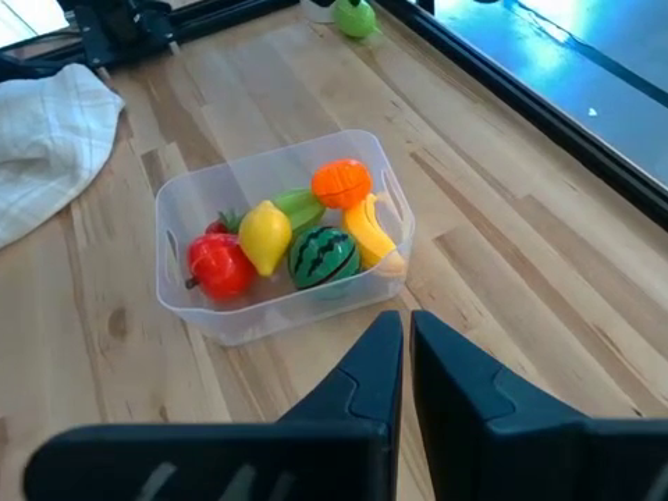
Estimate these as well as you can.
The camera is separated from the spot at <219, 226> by 43 cm.
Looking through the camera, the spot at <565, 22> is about 251 cm away.
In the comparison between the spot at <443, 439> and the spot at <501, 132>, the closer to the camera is the spot at <443, 439>.
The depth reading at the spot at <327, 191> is 40 cm.
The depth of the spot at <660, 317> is 34 cm.
